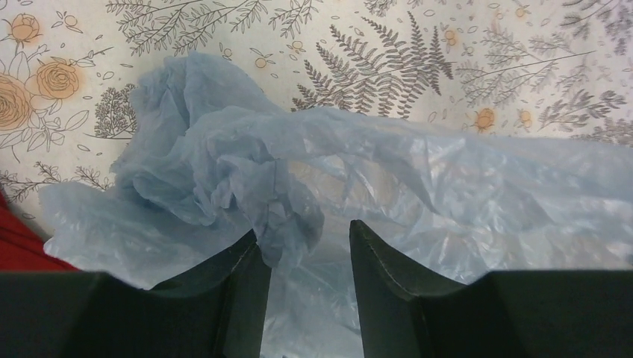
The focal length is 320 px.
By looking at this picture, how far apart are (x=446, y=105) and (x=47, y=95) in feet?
1.039

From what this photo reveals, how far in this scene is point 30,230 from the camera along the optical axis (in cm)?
22.1

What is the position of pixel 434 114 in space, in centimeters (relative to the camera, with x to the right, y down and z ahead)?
(10.4, -6.1, 28.8)

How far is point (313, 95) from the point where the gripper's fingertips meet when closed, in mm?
148

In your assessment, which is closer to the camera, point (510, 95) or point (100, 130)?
point (100, 130)

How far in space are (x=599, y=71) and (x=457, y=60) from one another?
0.159m

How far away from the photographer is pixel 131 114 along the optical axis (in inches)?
9.42

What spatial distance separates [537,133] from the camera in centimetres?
31.0

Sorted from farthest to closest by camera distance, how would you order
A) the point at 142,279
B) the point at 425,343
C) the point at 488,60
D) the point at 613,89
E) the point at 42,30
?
1. the point at 613,89
2. the point at 488,60
3. the point at 42,30
4. the point at 142,279
5. the point at 425,343

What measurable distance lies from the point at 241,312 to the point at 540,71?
0.354 m

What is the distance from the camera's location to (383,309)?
0.074 m

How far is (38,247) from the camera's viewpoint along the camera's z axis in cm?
21.6

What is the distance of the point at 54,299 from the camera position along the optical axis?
0.032 metres

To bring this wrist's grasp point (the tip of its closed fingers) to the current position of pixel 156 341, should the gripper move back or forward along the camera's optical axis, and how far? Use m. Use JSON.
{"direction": "back", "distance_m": 0.104}

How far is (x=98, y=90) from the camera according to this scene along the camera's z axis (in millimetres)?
234

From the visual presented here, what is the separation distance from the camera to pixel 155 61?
24.1cm

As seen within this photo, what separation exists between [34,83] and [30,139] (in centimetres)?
4.0

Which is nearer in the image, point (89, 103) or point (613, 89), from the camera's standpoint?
point (89, 103)

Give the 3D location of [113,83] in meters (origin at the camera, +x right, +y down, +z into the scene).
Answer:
(-0.152, -0.074, 0.236)

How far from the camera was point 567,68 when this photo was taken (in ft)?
1.027

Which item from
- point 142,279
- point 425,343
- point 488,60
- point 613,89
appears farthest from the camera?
point 613,89

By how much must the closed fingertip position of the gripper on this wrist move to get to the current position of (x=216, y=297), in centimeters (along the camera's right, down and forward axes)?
(-1.7, 0.3, -9.0)

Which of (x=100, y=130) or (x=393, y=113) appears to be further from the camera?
(x=393, y=113)

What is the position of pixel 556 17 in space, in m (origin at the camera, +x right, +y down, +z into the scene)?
(0.231, -0.160, 0.307)

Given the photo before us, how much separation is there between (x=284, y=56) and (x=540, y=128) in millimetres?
255

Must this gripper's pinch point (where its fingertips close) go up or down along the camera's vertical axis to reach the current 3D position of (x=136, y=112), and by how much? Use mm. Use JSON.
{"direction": "up", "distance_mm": 70}

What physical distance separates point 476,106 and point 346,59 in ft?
0.427
